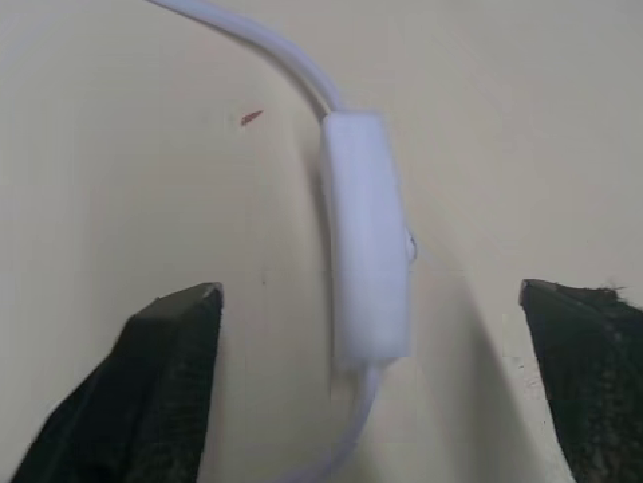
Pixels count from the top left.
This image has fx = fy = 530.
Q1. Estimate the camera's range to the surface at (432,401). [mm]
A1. 116 mm

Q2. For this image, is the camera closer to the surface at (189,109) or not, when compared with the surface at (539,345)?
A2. No

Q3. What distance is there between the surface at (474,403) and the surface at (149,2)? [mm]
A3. 147 mm

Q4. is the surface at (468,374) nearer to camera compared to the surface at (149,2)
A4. Yes

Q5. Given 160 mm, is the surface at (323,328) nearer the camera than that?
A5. Yes

